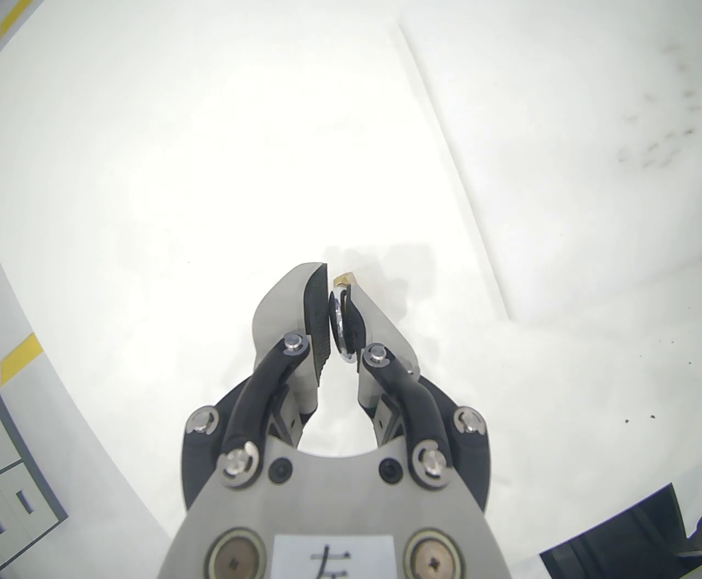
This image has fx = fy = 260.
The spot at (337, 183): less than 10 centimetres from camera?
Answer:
nope
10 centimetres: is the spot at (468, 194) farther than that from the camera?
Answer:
yep
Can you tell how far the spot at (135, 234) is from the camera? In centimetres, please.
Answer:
It's 18.3 centimetres away.
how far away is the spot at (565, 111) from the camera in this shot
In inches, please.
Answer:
Maybe 5.6 inches.
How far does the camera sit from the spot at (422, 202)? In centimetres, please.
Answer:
I'd say 15.9 centimetres.
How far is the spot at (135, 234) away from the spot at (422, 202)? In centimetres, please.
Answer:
About 19.9 centimetres, straight-line.
